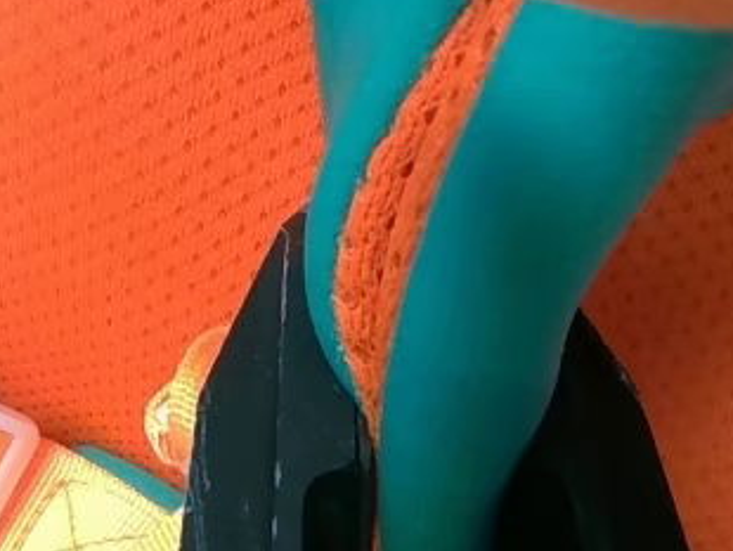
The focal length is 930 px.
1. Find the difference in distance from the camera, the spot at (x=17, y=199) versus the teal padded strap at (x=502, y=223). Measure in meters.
approx. 0.058 m
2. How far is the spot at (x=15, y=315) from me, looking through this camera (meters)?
approx. 0.136 m
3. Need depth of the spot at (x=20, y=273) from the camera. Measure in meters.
approx. 0.133 m
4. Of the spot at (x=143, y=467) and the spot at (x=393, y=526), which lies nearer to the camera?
the spot at (x=393, y=526)
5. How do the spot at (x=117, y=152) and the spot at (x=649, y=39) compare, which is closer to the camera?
the spot at (x=649, y=39)
